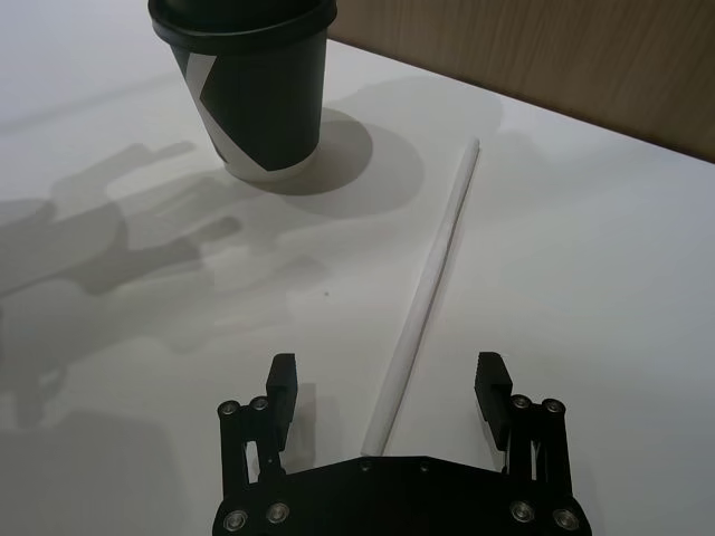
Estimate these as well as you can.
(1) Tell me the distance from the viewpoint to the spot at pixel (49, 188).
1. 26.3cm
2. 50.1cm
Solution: 1
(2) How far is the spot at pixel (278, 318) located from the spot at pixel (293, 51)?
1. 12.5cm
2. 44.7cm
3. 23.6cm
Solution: 1
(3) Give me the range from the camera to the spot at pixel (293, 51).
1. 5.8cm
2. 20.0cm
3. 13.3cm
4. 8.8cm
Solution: 2
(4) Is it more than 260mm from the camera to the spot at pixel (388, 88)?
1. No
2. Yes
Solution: 2
